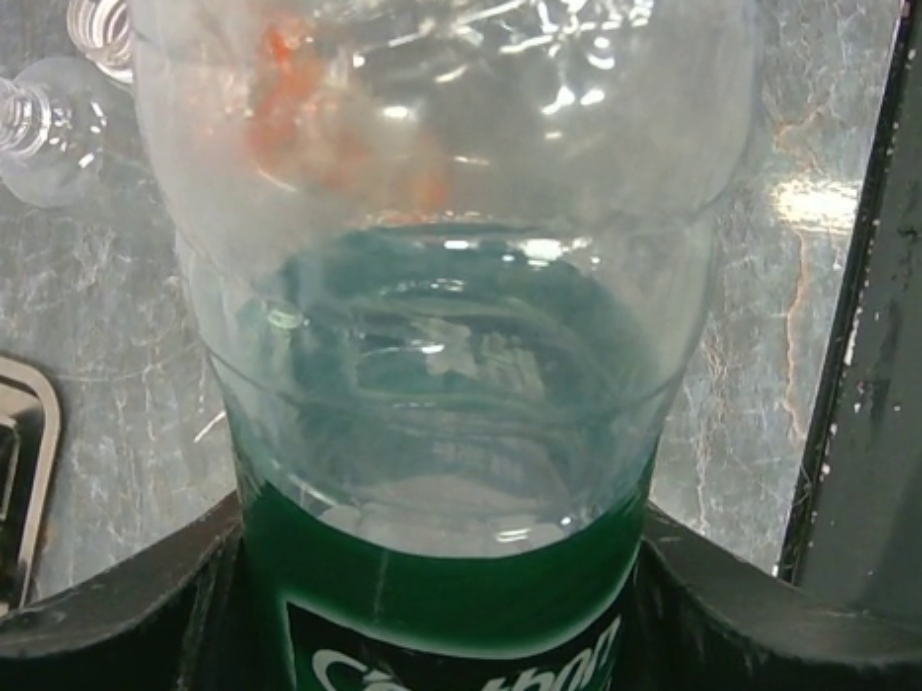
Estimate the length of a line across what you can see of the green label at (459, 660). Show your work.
Real size ≈ 4.2 cm
Endpoints: (265, 638), (608, 677)
Size in the image = √((608 - 265)² + (677 - 638)²) = 345 px
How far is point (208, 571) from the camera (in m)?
0.090
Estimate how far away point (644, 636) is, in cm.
9.5
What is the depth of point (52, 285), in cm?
51.3
